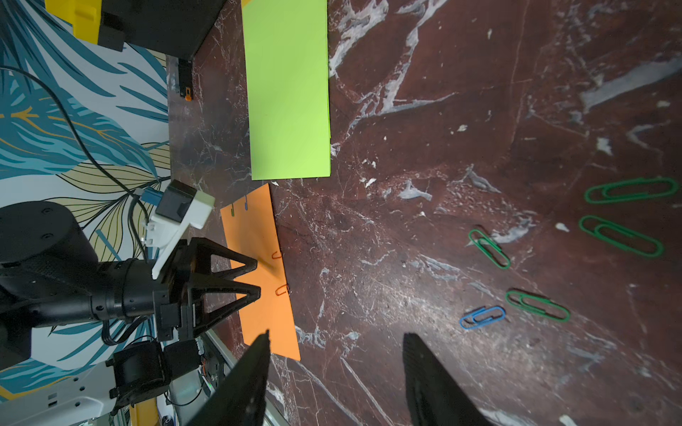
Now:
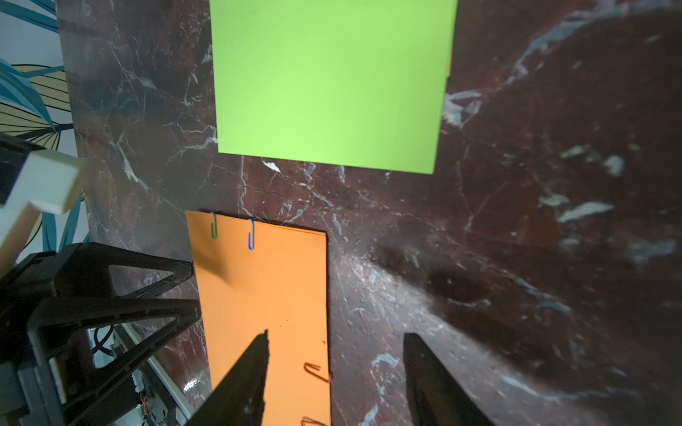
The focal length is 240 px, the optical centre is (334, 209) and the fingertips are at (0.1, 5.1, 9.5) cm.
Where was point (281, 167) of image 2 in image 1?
[279, 183]
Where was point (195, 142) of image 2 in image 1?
[241, 176]
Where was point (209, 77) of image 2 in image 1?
[247, 143]
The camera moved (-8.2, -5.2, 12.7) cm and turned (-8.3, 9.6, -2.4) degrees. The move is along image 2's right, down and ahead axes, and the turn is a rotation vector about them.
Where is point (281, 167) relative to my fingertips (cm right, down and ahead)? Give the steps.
Match in image 1: (279, 183)
Lens distortion: small
With the camera's turn undone = (279, 183) rotated by (8.3, -9.6, 2.4) degrees = (234, 141)
Shift in x = 234 - 281 = -47 px
Pixels from centre = 234 - 334 = -100 px
Depth = (focal length * move right - pixels from centre * move ahead) / shift = (240 * (-8.2) - (-100) * 12.7) / (-47) = (-1968 - (-1270)) / (-47) = -698 / (-47) = 14.9 cm
Right of the camera = (x - centre x) * depth / focal length = (281 - 334) * 14.9 / 240 = -3.3 cm
Down from the camera = (y - centre y) * depth / focal length = (167 - 209) * 14.9 / 240 = -2.6 cm
From the fingertips = (right, down, depth) - fingertips = (-3.3, -2.6, 14.9) - (0.1, 5.1, 9.5) = (-3.4, -7.7, 5.4) cm
Between the fingers? no
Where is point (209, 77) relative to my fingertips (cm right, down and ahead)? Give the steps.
Match in image 1: (247, 143)
Lens distortion: small, but non-square pixels can throw off triangulation
Depth by eye ~ 17.2 cm
Right of the camera ~ -9.0 cm
Down from the camera ~ -8.8 cm
From the fingertips = (right, down, depth) - fingertips = (-9.0, -8.8, 17.2) - (0.1, 5.1, 9.5) = (-9.1, -13.9, 7.7) cm
Between the fingers? no
